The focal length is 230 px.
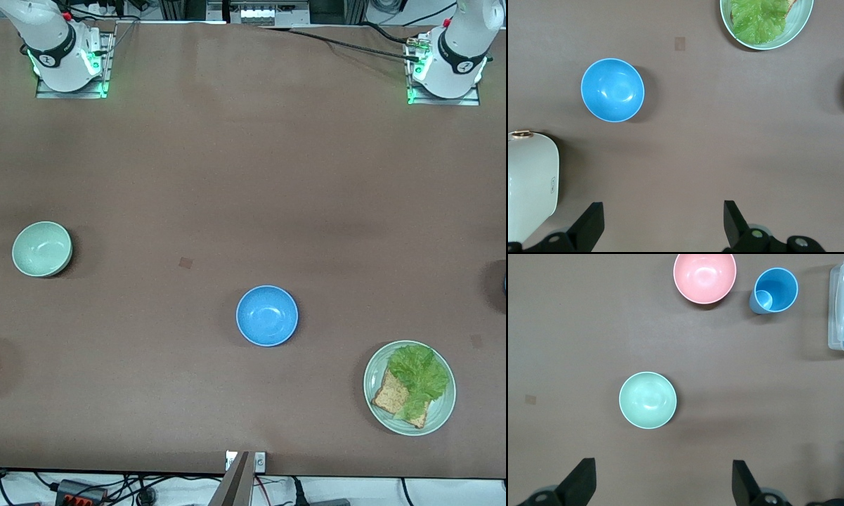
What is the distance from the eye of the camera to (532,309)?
0.597m

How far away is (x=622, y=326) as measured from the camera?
1.917 feet

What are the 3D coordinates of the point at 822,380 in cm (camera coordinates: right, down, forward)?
(35.9, 0.0, 55.7)

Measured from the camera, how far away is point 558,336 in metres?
0.599

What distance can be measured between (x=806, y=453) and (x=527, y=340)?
776 mm

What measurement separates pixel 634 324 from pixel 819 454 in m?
0.571

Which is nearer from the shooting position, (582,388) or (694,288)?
(694,288)

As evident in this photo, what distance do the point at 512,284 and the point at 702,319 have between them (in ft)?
1.616

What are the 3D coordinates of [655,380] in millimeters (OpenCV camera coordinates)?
(-50, 0, 577)

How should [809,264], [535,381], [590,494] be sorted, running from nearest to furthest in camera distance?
[590,494] < [809,264] < [535,381]

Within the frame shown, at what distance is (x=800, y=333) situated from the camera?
55.1 centimetres

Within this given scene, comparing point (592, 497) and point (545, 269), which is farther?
point (592, 497)

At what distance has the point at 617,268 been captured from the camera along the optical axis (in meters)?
0.570

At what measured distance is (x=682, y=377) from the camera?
587mm

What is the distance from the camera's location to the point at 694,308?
565mm

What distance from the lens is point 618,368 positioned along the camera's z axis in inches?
23.54

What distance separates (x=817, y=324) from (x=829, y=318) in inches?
1.20

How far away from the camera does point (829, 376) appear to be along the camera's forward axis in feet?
1.822

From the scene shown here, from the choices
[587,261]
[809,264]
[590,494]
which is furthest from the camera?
[587,261]

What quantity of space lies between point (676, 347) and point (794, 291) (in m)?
0.283

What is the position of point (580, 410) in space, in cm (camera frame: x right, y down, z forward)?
(-25.0, 7.9, 61.6)

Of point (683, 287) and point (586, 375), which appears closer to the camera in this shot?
point (683, 287)

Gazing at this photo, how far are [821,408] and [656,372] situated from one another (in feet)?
1.374
